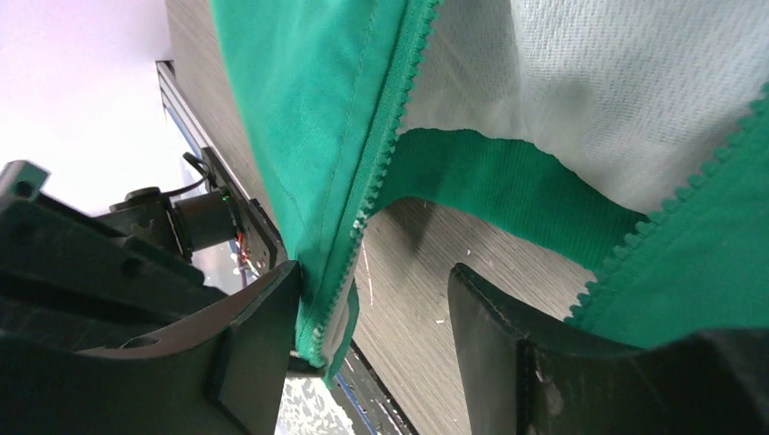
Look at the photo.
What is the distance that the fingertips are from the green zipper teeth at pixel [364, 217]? approx. 37 mm
